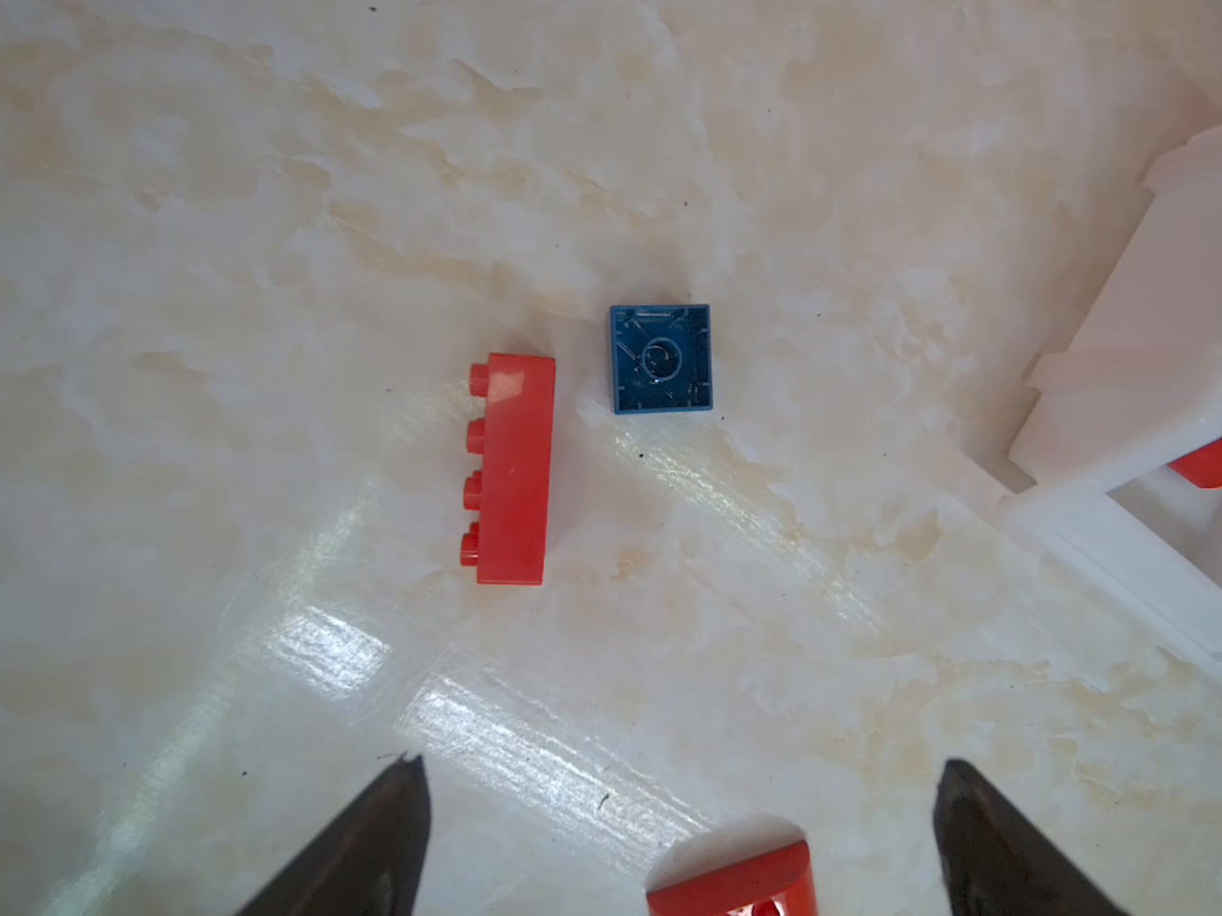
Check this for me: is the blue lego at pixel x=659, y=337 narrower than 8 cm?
Yes.
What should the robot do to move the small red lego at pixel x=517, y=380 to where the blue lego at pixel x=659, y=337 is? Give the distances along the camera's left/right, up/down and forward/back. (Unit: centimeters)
right by 4.1, up by 1.4 and forward by 1.7
